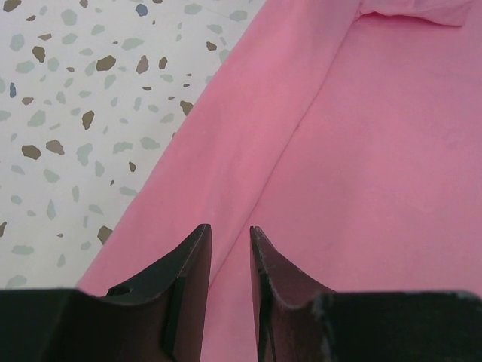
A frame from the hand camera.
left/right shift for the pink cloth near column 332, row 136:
Right by 0.092 m
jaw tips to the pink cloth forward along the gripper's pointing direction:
0.140 m
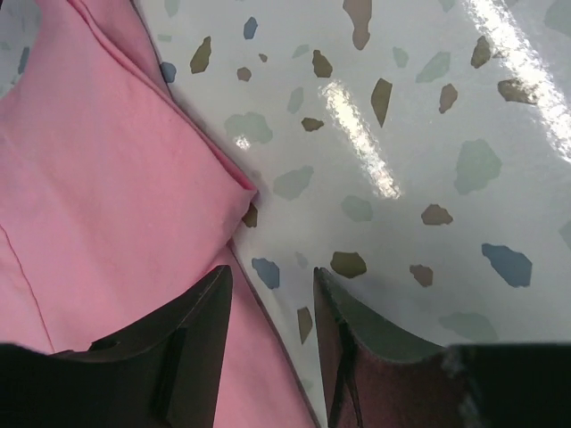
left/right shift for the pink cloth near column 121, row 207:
Left by 0.088 m
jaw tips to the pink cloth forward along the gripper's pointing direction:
0.056 m
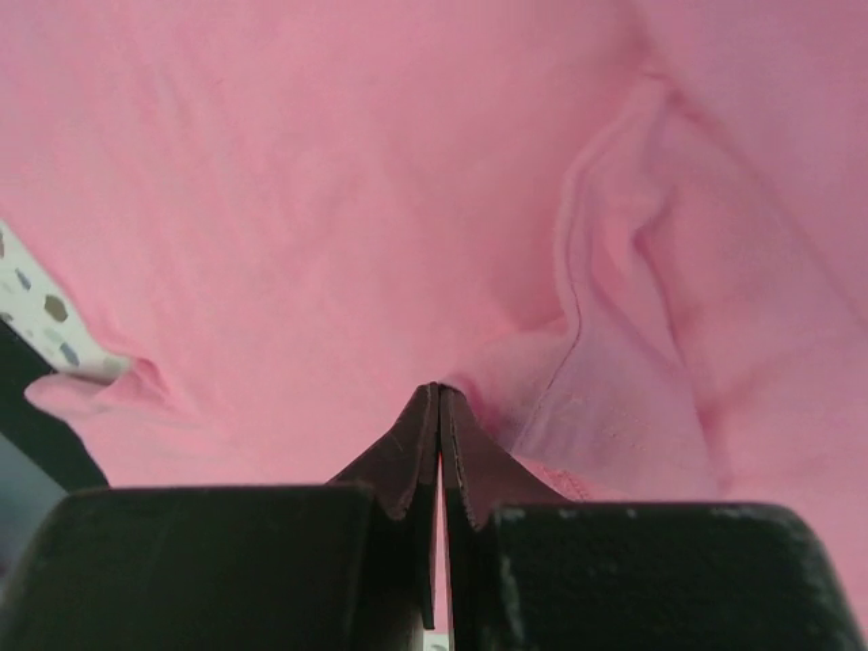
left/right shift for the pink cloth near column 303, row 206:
Left by 0.048 m
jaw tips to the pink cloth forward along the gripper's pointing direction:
0.071 m
